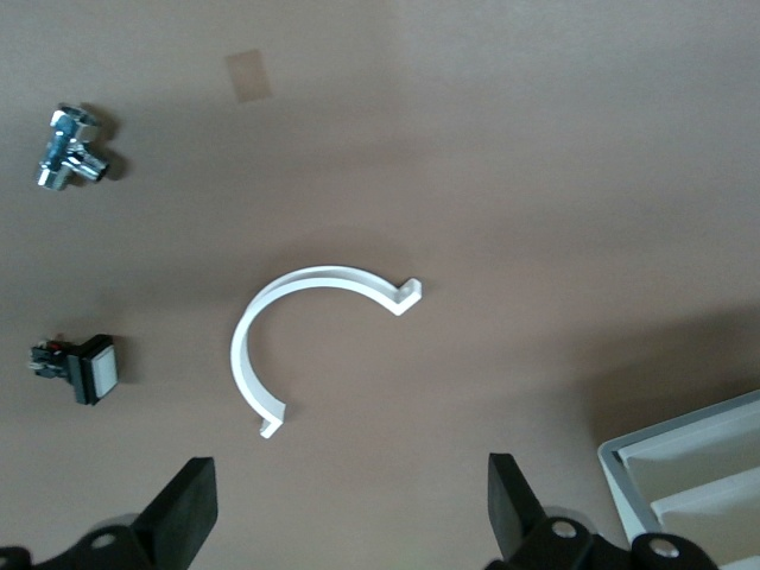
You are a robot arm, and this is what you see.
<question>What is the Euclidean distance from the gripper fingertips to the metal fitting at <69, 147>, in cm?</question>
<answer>28.6 centimetres</answer>
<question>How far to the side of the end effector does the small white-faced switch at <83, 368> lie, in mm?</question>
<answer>left by 228 millimetres</answer>
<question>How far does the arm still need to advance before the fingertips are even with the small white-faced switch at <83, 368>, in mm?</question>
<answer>197 millimetres</answer>
